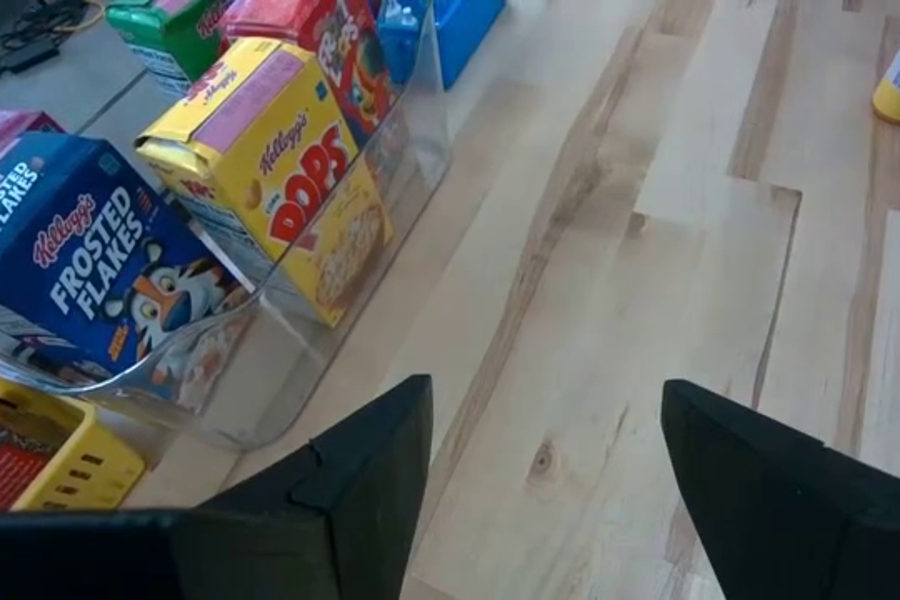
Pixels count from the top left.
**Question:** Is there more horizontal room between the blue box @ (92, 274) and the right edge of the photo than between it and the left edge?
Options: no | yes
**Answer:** yes

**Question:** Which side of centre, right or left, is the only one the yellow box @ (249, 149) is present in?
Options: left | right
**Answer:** left

